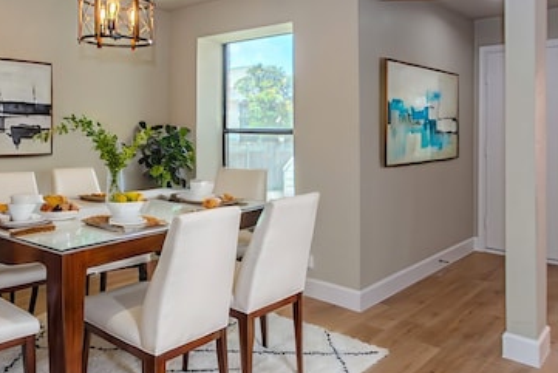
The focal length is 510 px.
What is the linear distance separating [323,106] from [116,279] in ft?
6.81

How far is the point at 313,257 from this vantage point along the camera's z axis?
12.4 ft

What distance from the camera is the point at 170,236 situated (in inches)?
69.7

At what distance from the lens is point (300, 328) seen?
254 cm

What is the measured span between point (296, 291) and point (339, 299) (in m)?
1.20

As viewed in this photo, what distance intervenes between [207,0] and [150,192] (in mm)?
1985

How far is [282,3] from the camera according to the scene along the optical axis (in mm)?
3739

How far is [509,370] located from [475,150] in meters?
2.84

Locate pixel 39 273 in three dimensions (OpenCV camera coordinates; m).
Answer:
(-1.27, 0.45, 2.65)

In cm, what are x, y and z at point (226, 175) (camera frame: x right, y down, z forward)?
(-37, -8, 352)

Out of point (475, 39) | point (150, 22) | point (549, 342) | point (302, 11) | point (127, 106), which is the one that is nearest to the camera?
point (150, 22)

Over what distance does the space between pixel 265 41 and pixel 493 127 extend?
243 centimetres

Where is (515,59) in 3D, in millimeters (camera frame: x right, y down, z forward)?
(1250, -681, 2757)

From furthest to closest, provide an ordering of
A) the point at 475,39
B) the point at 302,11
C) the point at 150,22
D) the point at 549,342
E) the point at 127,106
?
the point at 475,39 > the point at 127,106 > the point at 302,11 > the point at 549,342 > the point at 150,22

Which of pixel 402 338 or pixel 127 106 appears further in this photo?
pixel 127 106

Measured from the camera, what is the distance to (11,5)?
11.2 feet

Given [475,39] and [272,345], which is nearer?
[272,345]

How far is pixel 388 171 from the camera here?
12.5 ft

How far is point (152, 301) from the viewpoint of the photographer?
6.02ft

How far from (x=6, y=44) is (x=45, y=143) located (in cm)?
77

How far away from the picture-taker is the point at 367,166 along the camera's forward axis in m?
3.55

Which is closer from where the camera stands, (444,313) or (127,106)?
(444,313)

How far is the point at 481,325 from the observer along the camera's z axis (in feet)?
11.0
